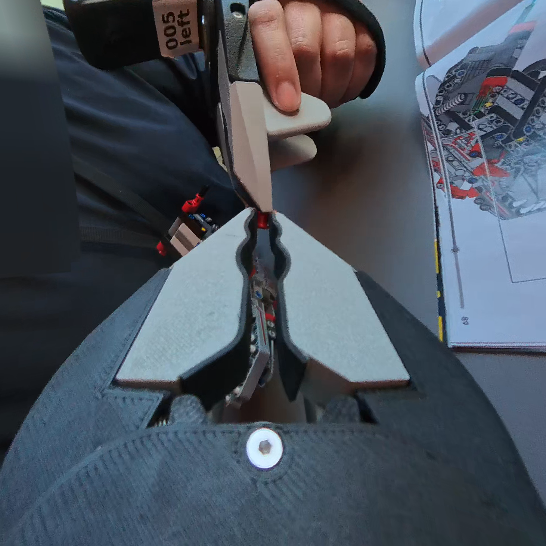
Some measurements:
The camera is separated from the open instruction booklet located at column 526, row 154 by 5.5 inches.
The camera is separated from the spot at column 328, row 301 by 3.4 inches.
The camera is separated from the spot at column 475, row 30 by 7.1 inches.
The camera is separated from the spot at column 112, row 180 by 10.6 inches.
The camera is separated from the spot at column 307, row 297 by 3.4 inches.
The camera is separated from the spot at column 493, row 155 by 5.9 inches.
